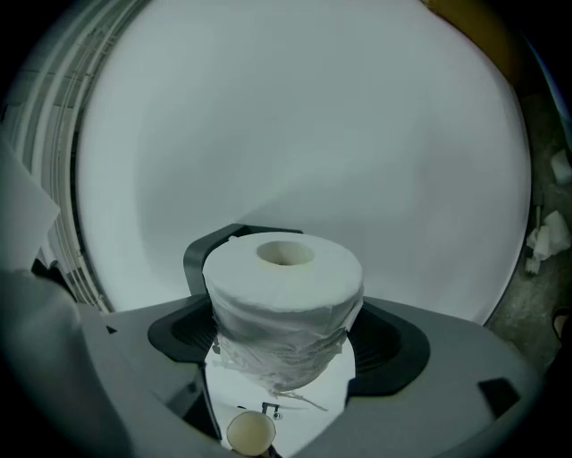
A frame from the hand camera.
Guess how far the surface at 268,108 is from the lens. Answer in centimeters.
About 13.4 cm.
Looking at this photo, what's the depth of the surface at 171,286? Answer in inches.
9.2 in or so.
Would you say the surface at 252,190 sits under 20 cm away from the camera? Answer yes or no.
Yes.
